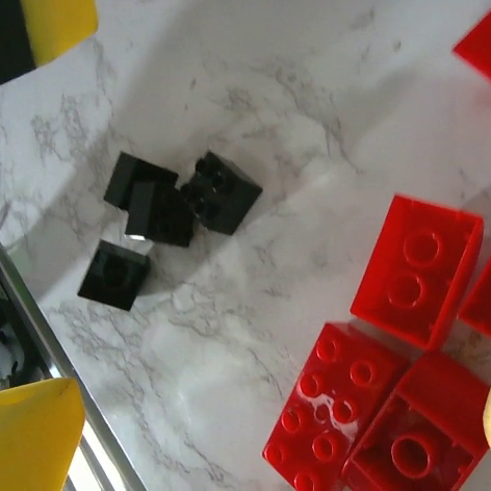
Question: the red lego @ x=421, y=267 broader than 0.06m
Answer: No

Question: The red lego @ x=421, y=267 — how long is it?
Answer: 0.047m

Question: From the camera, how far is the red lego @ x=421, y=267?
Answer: 0.144m

